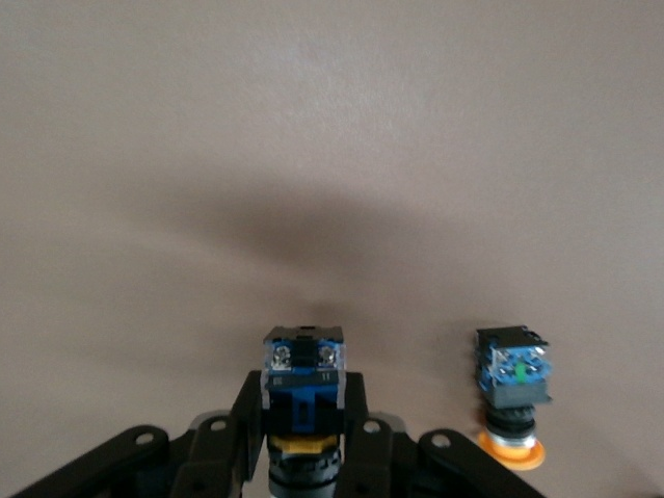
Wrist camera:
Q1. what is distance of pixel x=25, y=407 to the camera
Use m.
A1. In camera coordinates, pixel x=25, y=407 has a depth of 0.259 m.

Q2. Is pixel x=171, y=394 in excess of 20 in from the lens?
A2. no

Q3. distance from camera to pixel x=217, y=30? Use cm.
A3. From the viewpoint of this photo, pixel x=217, y=30 is 21.0 cm away.

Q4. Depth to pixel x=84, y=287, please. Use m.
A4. From the viewpoint of this photo, pixel x=84, y=287 is 0.241 m away.

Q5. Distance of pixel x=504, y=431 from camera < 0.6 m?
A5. yes

